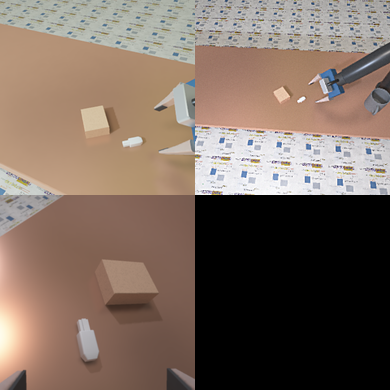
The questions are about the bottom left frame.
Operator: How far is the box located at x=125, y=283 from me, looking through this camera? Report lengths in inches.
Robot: 9.4 in
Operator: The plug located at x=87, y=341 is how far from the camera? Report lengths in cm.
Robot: 18.7 cm
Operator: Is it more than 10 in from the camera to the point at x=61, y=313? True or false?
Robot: false
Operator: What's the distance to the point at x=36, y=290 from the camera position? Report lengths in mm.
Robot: 212 mm
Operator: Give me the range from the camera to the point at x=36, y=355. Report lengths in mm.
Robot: 171 mm
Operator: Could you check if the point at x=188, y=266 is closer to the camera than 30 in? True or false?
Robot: true
